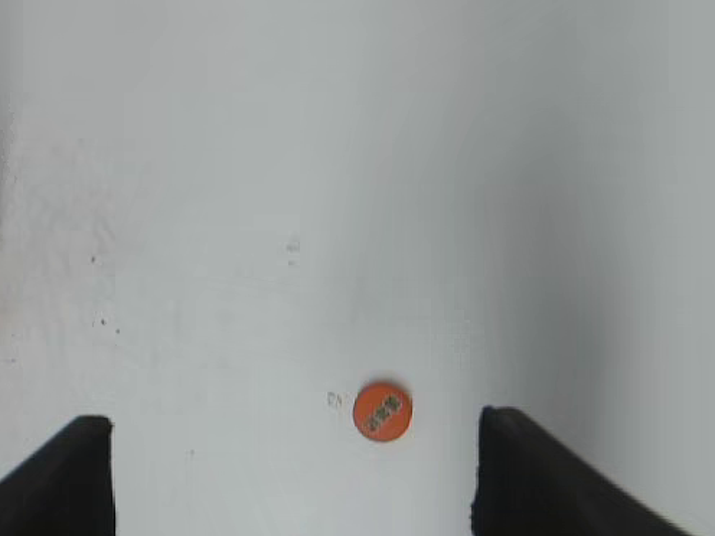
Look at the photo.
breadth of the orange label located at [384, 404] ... 28mm
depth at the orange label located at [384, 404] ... 346mm
